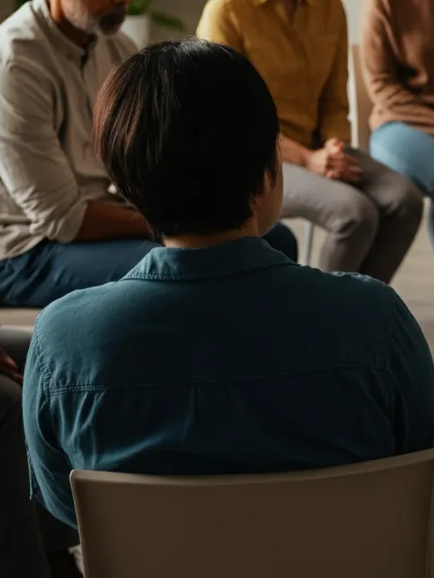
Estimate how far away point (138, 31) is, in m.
6.25
